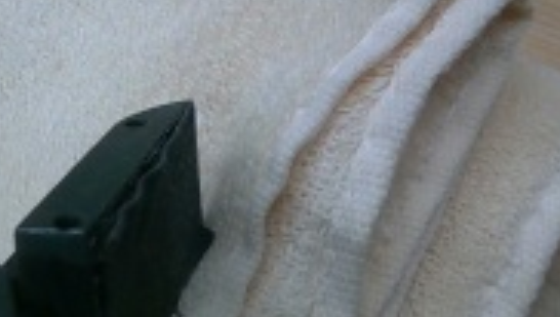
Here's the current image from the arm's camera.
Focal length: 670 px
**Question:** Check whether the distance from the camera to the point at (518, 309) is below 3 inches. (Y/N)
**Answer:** N

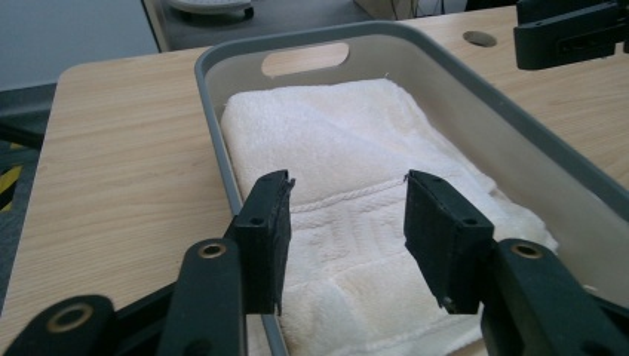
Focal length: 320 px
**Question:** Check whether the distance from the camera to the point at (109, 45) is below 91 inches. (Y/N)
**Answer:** Y

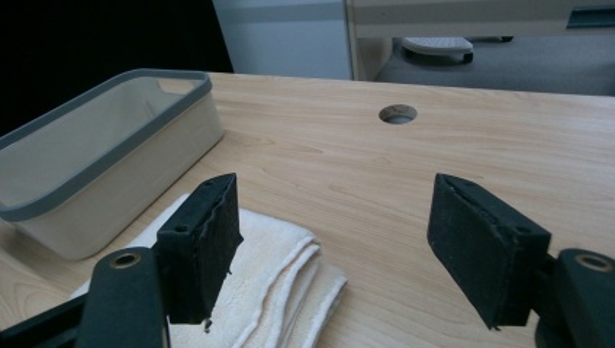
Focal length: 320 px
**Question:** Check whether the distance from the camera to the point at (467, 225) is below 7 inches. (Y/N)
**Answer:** Y

